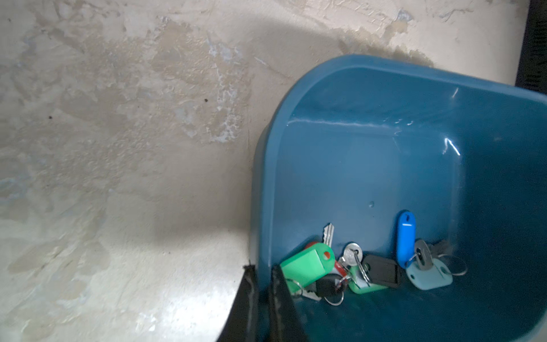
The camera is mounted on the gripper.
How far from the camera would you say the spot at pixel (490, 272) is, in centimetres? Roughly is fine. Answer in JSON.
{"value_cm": 18}
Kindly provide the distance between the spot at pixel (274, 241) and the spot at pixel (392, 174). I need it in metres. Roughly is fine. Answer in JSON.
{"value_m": 0.13}
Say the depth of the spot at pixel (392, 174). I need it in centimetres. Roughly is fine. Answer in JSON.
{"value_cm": 18}
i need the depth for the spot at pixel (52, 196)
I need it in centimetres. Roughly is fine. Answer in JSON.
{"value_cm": 11}
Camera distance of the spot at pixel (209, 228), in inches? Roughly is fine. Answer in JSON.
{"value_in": 5}
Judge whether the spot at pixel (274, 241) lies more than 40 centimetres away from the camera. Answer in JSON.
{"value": false}
